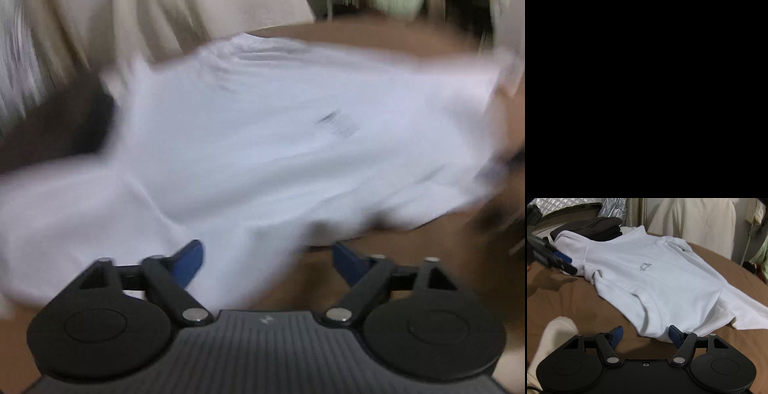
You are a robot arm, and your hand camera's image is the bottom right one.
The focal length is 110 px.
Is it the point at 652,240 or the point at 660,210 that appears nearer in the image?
the point at 652,240

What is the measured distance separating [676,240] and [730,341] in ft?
1.81

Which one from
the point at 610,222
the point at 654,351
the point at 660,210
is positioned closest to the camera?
the point at 654,351

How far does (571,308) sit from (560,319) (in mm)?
39

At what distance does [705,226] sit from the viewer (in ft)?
2.11

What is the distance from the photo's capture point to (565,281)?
0.26 m

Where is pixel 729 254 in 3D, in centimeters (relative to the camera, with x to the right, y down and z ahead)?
(69.1, -38.3, 64.7)

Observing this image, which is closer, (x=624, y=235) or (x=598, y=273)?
(x=598, y=273)

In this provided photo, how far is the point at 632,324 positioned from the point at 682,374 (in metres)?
0.15

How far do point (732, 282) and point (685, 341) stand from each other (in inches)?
18.08

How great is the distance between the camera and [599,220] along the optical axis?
1.373ft

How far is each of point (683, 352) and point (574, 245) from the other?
42.1 cm

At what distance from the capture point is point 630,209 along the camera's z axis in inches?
38.33

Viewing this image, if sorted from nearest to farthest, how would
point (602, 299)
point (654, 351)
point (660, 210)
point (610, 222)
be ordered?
point (654, 351), point (602, 299), point (610, 222), point (660, 210)

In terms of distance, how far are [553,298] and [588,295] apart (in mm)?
108

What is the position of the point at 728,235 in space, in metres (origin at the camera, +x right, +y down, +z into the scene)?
(0.669, -0.535, 0.575)

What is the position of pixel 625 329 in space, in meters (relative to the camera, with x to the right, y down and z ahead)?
(-0.032, 0.047, 0.181)

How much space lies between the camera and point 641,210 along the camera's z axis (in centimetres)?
103.1

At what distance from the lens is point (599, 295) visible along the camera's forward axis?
22.9 centimetres

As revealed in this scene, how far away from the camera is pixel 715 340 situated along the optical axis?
0.244 ft

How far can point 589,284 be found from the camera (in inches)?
10.06

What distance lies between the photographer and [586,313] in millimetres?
196

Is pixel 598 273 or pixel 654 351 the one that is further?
pixel 598 273
